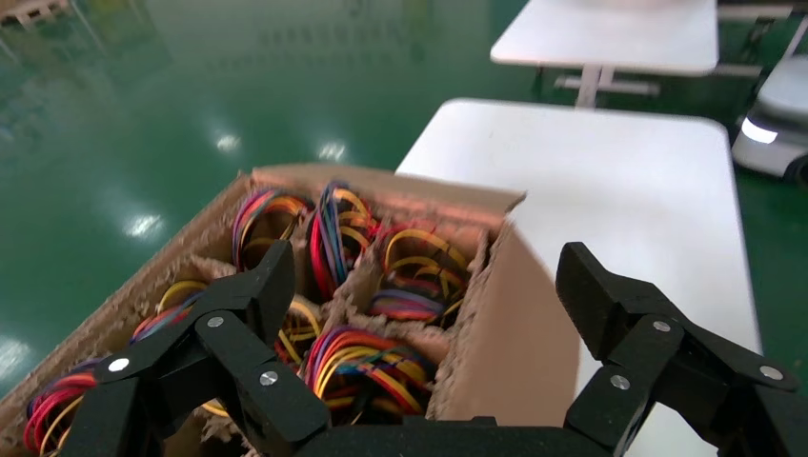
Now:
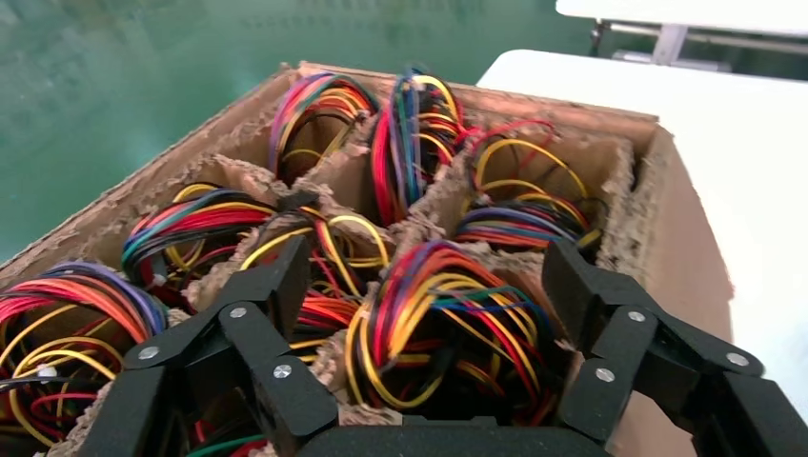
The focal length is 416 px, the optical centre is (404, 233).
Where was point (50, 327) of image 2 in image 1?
[80, 406]
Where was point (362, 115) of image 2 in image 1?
[302, 213]
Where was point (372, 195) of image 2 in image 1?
[312, 277]
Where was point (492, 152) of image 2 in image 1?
[395, 241]
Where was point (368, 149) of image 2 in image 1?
[306, 243]
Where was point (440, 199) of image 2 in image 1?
[355, 283]
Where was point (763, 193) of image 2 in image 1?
[655, 221]
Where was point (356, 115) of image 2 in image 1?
[298, 213]
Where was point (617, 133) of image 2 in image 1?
[479, 224]
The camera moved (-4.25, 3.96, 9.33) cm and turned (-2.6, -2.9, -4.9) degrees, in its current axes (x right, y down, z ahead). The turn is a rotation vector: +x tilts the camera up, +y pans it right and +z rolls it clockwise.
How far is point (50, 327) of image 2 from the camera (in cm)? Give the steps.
In image 1: (80, 406)
Lens distortion: small
Corrected for the turn = (80, 406) rotated by (2.6, 2.9, 4.9) degrees = (105, 353)
Shift in x = 105 - 50 = 55 px
Pixels from centre = 105 - 404 = -299 px
Depth = (focal length * move right - pixels from centre * move ahead) / shift = (416 * (-4.25) - (-299) * 9.33) / 55 = (-1768 - (-2789.67)) / 55 = 1021.67 / 55 = 18.6 cm
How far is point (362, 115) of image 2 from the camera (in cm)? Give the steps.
In image 1: (302, 213)
Lens distortion: small
Corrected for the turn = (302, 213) rotated by (2.6, 2.9, 4.9) degrees = (327, 187)
Shift in y = 187 - 115 = 72 px
Pixels from centre = 187 - 233 = -46 px
Depth = (focal length * move down - pixels from centre * move ahead) / shift = (416 * 3.96 - (-46) * 9.33) / 72 = (1647.36 - (-429.18)) / 72 = 2076.54 / 72 = 28.8 cm
